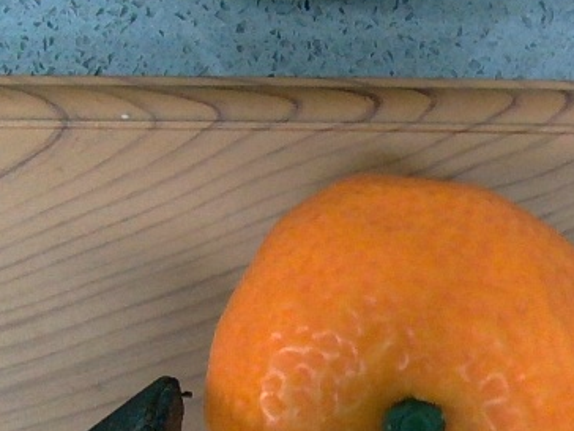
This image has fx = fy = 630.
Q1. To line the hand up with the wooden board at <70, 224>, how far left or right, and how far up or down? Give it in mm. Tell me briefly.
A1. Just 84 mm to the left and 4 mm up.

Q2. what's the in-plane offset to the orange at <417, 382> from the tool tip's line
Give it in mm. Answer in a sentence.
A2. That's 5 mm to the left and 14 mm up.

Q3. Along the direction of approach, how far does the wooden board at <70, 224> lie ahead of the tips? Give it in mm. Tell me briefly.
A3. 60 mm from the fingertips.

